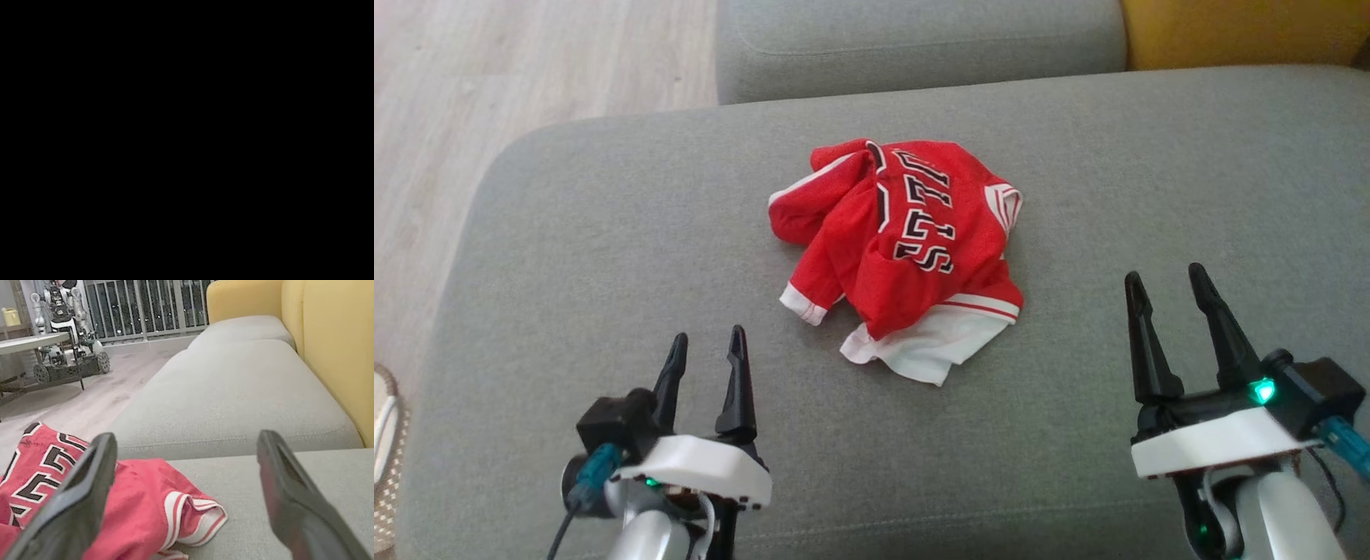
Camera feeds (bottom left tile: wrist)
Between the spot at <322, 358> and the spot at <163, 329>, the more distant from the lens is the spot at <163, 329>.
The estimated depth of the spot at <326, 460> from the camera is 0.47 metres.
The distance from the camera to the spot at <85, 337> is 3.18 metres.
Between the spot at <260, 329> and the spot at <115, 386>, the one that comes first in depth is the spot at <260, 329>.
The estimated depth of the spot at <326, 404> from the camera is 0.76 metres.
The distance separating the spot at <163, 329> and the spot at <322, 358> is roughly 3.36 metres.
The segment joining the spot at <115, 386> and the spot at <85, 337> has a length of 0.77 metres.
